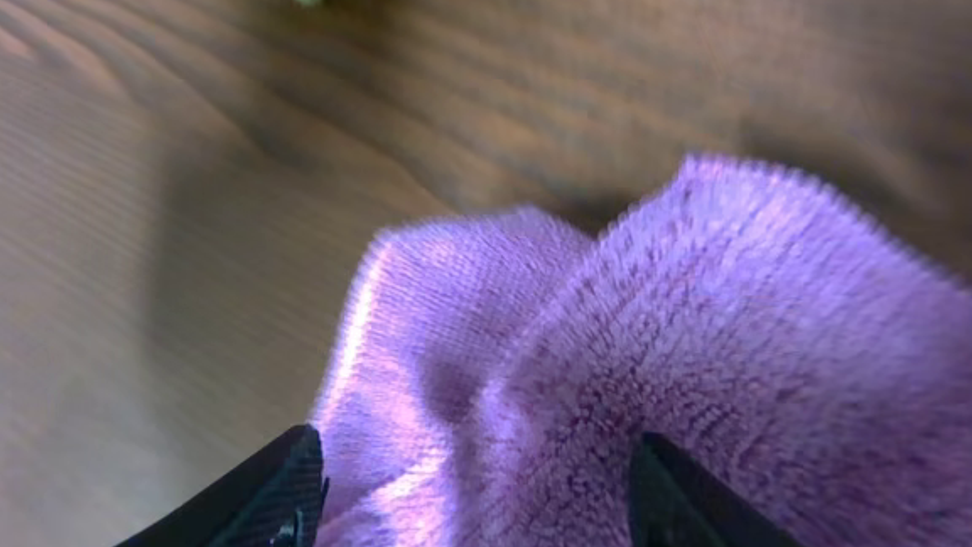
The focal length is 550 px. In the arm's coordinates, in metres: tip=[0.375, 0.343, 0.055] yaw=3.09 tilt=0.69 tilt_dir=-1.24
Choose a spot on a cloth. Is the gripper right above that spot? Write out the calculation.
Cloth: at (743, 328)
Going straight down, the gripper lands at: (509, 455)
Gap right in the picture: about 0.049 m
Gap up in the picture: about 0.027 m
Picture right, in the arm's axes = (cos(yaw), sin(yaw)) = (cos(3.09), sin(3.09)) = (-0.999, 0.052)
Picture up, in the arm's axes = (-sin(yaw), cos(yaw)) = (-0.052, -0.999)
Move = gap right * picture right + gap up * picture up = 0.049 * (-0.999, 0.052) + 0.027 * (-0.052, -0.999) = (-0.050, -0.024) m
Goal = tip + move = (0.375, 0.343) + (-0.050, -0.024) = (0.325, 0.319) m
Length of the move = sqrt((-0.050)^2 + (-0.024)^2) = 0.055 m
Lined up (within 0.02 m)? 0.055 >= 0.02, so no
